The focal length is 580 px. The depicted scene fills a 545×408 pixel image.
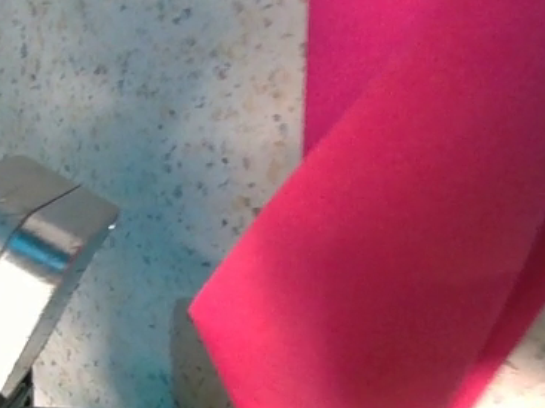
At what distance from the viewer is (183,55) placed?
0.500 ft

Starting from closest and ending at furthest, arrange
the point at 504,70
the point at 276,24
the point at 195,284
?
the point at 504,70 < the point at 276,24 < the point at 195,284

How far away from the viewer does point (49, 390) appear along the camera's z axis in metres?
0.227

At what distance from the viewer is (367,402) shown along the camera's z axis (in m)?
0.112

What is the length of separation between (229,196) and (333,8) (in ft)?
0.172

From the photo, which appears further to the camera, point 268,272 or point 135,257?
point 135,257

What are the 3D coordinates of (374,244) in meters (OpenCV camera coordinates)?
(0.019, 0.007, 0.104)

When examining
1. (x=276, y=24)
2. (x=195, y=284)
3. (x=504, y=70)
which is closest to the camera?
(x=504, y=70)

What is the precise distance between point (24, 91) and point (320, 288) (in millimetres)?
144

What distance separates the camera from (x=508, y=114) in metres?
0.091

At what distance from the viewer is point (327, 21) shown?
0.121 meters

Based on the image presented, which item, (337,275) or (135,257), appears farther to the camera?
(135,257)

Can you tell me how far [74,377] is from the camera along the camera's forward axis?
0.212 meters

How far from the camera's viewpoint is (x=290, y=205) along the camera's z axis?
115 millimetres

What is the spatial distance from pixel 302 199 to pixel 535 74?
4.6 cm

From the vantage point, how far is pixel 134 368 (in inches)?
7.31

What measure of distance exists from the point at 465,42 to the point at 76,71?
12.9cm

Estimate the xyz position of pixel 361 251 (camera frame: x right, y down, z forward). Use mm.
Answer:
(16, 9, 106)

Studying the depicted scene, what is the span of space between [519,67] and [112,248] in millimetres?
134

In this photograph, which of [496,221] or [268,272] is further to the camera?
[268,272]

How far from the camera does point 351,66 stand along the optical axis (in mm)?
117

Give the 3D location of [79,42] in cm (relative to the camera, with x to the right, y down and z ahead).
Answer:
(-5.8, -4.8, 18.2)

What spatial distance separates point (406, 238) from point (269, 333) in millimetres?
40
